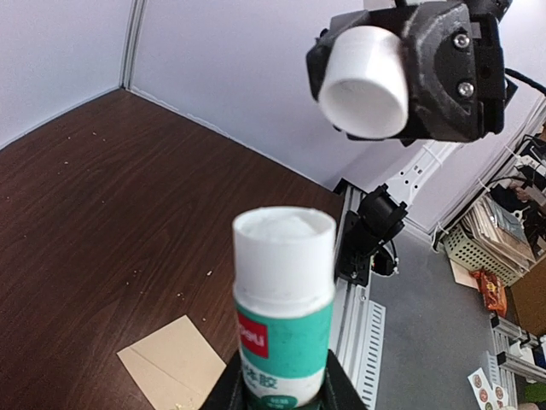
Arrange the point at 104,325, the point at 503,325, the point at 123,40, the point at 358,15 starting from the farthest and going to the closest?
the point at 123,40
the point at 503,325
the point at 104,325
the point at 358,15

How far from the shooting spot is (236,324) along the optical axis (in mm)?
380

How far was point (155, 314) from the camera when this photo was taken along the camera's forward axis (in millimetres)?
342

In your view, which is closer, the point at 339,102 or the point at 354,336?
the point at 339,102

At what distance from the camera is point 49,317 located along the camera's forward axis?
270 mm

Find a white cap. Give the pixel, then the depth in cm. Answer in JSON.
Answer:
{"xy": [362, 80], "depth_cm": 5.8}

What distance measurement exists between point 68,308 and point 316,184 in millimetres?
576

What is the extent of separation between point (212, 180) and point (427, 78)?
532mm

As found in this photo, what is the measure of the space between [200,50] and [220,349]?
2.209 ft

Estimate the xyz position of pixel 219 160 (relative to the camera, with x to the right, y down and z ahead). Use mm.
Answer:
(-134, -118, 618)

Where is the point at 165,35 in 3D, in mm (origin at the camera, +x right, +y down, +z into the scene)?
(-310, -477, 628)

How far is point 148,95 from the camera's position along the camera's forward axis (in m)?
0.737

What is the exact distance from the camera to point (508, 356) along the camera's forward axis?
485 mm

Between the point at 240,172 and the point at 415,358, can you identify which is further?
the point at 240,172

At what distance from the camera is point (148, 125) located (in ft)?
2.018

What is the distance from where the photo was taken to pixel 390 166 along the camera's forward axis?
0.690m

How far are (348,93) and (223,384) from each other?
0.261 feet

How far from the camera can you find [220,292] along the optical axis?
0.404 m
